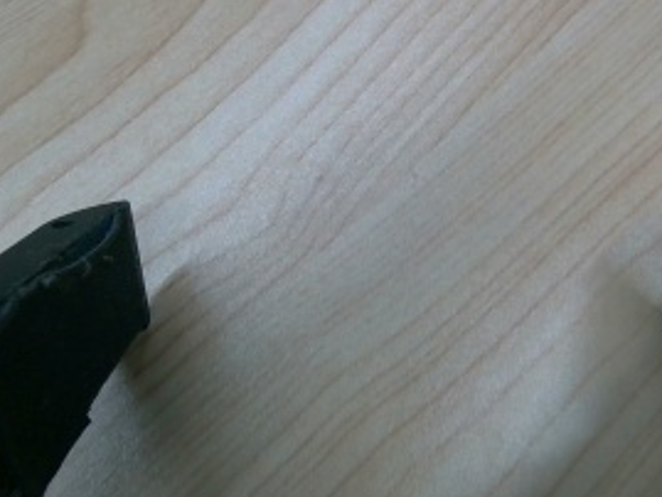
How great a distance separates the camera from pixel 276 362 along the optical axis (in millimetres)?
94

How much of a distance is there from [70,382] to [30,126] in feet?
0.225

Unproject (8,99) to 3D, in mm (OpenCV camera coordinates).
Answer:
(-68, -32, 117)

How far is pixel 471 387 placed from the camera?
9.0 cm

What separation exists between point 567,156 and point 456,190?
0.97 inches

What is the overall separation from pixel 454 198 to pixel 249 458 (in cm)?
5.9

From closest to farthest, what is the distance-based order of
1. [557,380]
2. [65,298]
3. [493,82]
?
[65,298] < [557,380] < [493,82]

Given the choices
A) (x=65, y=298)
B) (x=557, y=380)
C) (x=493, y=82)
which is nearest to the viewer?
(x=65, y=298)

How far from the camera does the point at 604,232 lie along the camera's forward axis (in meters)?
0.099

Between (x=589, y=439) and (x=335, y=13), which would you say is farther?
(x=335, y=13)

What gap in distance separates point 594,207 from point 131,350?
3.54 inches

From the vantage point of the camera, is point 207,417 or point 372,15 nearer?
point 207,417

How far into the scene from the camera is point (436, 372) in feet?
0.300

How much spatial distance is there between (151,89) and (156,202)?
0.089ft

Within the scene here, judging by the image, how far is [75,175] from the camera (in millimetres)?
109

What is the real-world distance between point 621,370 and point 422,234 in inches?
1.66

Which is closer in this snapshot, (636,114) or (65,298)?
(65,298)

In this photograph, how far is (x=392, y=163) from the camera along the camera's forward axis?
0.350 feet

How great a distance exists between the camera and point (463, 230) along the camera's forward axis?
0.100 m

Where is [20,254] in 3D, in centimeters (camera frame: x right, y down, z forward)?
(-3.9, 0.1, 7.0)

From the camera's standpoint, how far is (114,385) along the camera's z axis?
9.4 cm

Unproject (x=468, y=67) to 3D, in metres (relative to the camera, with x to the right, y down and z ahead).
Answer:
(0.030, -0.040, 0.114)

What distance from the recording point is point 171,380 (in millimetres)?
94
